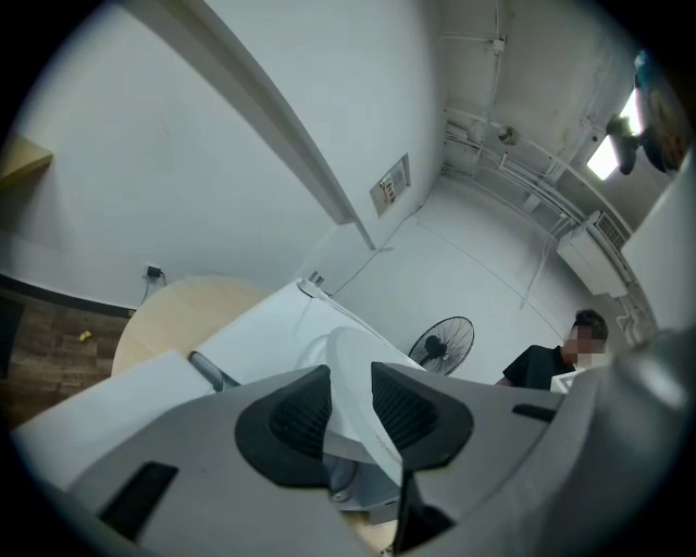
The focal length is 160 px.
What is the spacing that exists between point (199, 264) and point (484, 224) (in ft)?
9.145

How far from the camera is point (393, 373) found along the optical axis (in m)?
0.087

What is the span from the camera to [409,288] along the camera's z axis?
1801 mm

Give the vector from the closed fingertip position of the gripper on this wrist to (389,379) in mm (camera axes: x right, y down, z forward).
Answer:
(15, 2, -25)

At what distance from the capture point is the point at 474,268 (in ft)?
5.279

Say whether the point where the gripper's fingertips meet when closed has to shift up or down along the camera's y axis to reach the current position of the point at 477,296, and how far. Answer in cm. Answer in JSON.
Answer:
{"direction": "down", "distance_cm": 10.1}

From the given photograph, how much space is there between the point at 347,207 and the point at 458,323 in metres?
1.429

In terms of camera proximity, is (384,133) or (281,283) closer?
(384,133)

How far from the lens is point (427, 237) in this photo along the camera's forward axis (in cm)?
186.7

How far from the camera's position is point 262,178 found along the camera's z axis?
76.7 centimetres

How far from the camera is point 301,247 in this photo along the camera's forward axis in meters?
1.334

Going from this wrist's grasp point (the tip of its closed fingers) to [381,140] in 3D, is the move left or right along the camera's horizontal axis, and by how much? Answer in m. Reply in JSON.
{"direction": "right", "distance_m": 0.213}

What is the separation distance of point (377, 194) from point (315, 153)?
0.751 metres

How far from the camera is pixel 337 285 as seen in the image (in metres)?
1.955

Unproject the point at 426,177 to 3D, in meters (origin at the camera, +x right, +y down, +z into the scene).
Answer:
(0.937, -1.286, 1.710)

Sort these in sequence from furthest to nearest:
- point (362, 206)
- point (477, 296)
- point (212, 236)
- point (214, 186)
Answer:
1. point (477, 296)
2. point (362, 206)
3. point (212, 236)
4. point (214, 186)

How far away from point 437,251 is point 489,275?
67.0 centimetres

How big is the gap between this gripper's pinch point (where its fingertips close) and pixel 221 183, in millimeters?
1000

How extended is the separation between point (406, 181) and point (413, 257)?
2.837ft

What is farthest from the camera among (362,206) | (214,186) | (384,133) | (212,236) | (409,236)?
(409,236)

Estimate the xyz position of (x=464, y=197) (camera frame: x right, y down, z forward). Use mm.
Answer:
(1525, -1135, 1785)

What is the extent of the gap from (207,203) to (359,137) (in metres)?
0.963

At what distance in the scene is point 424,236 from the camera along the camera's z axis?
1883 mm

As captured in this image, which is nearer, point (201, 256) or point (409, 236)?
point (201, 256)

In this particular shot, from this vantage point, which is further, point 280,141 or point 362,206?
point 362,206

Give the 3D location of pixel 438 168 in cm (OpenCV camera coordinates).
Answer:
(116.8, -151.6, 175.9)

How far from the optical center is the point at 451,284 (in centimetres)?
166.2
